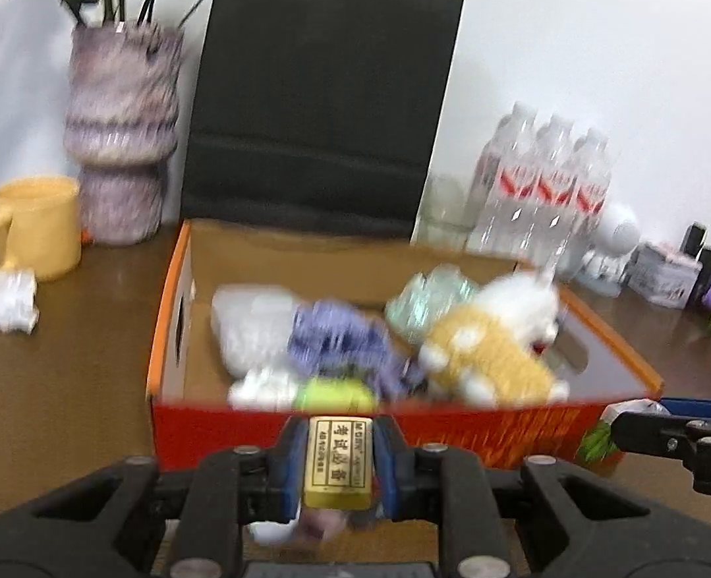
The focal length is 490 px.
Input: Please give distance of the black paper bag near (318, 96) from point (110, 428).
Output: They're about 0.364 m apart.
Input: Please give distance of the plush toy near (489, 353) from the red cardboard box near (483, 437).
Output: They're about 0.064 m apart.
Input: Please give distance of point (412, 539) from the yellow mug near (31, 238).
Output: They're about 0.400 m apart.
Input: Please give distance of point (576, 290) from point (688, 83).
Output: They're about 0.418 m apart.
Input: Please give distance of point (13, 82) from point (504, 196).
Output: They're about 0.668 m apart.
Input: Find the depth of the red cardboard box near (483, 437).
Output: 0.258 m.
